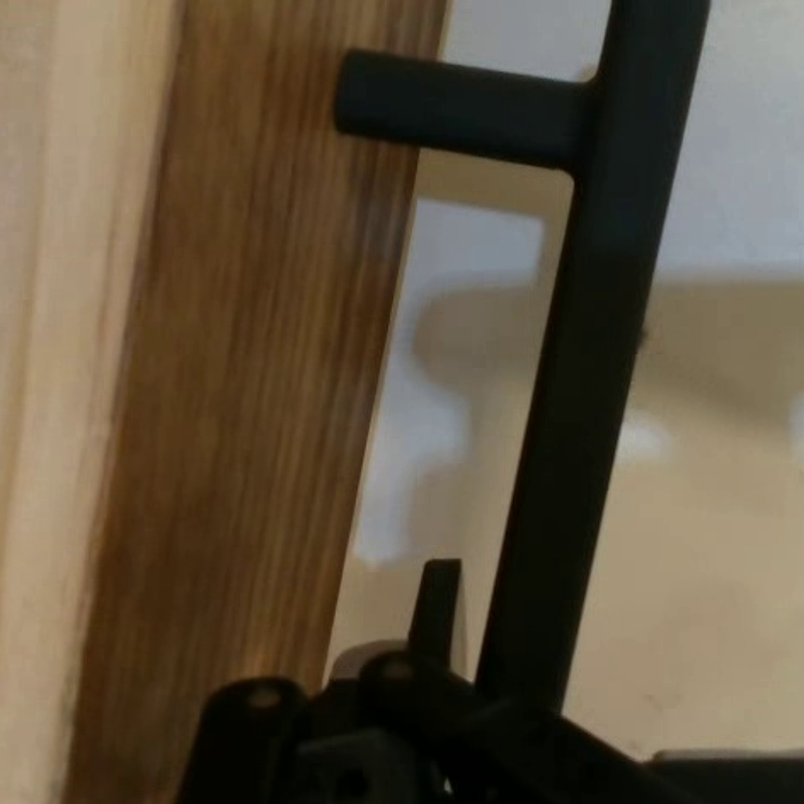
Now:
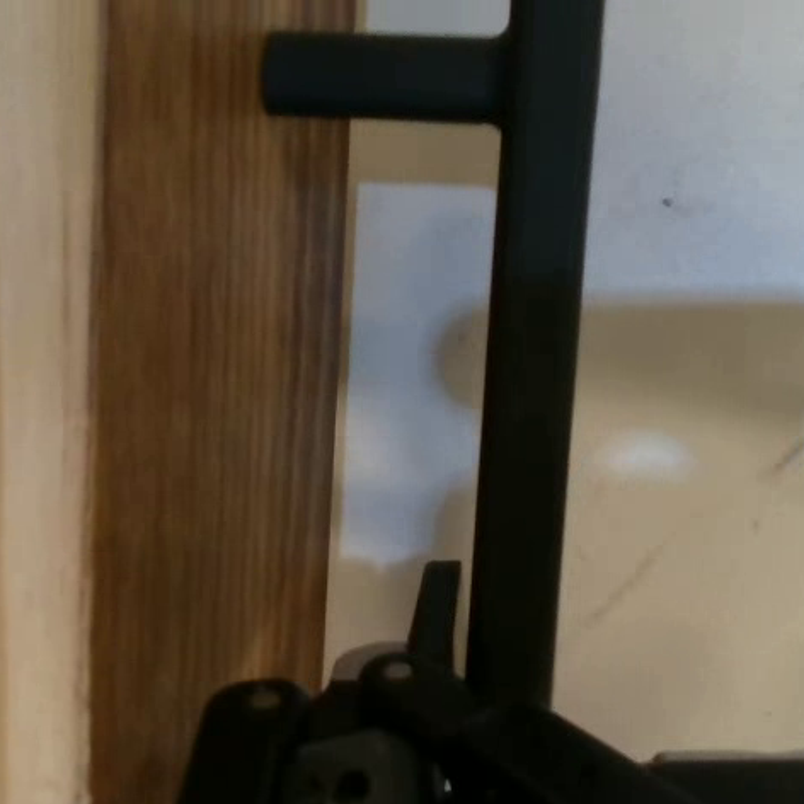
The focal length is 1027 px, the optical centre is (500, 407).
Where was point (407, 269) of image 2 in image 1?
out of view
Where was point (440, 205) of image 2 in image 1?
out of view
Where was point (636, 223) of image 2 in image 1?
out of view
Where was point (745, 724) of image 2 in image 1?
out of view
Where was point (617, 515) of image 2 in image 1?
out of view
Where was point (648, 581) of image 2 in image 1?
out of view
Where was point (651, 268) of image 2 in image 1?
out of view
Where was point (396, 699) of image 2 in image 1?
on the gripper
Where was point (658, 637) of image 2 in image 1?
out of view
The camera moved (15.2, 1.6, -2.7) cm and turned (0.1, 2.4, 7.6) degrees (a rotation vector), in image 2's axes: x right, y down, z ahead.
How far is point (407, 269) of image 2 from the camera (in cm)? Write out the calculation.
Match in image 1: out of view, so can't triangulate
Depth ≈ 23.8 cm
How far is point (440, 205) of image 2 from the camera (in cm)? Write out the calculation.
Match in image 1: out of view, so can't triangulate
Depth ≈ 23.7 cm
